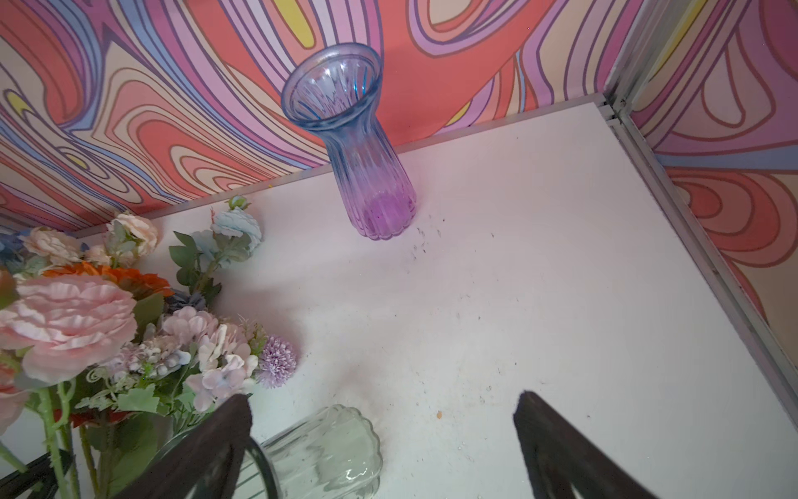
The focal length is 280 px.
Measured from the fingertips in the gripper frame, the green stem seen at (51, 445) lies two hundred seventy-eight millimetres left, one hundred fifty-seven millimetres down and eighty-one millimetres forward.
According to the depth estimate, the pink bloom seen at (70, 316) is two hundred sixteen millimetres from the camera.
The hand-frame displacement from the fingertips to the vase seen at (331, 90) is forty-nine millimetres left, ninety-four millimetres up and two hundred sixty-four millimetres forward.
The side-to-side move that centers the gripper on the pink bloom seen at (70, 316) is two hundred thirty-nine millimetres left.
